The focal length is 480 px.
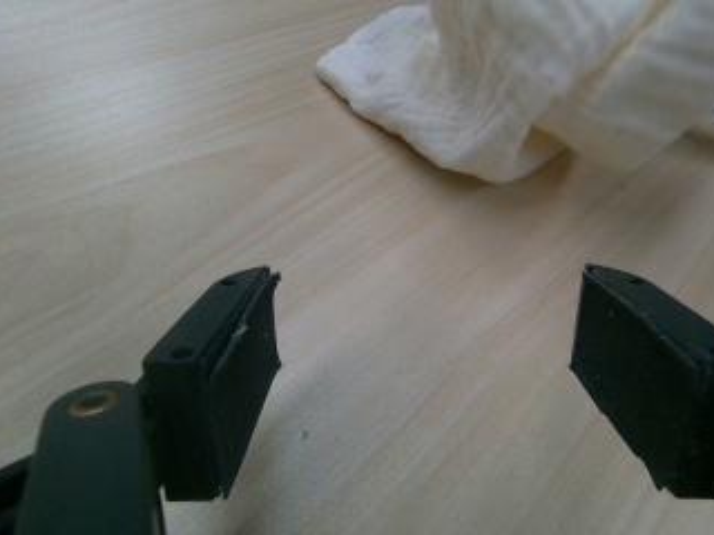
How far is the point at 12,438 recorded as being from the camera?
0.378ft

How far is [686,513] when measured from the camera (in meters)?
0.125

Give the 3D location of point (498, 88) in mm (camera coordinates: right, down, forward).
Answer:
(48, -61, 162)

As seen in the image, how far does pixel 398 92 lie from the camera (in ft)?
0.652

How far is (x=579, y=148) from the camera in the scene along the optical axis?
0.175 meters

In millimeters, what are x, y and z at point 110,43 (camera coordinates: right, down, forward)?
(-104, -95, 207)

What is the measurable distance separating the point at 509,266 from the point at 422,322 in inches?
1.68

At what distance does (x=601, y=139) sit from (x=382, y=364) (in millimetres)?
110

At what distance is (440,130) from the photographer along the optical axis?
18.4 cm

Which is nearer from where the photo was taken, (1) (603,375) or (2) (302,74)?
(1) (603,375)

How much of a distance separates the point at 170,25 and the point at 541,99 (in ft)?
0.554

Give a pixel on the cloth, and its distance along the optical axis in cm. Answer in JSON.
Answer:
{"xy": [509, 90], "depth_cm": 15.8}

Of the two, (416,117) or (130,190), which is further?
(416,117)

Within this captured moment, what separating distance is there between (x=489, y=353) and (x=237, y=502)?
8.2 centimetres

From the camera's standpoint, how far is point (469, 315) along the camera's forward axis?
6.09 inches

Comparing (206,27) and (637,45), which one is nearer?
(637,45)

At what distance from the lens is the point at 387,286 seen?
0.514ft

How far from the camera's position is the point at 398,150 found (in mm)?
197
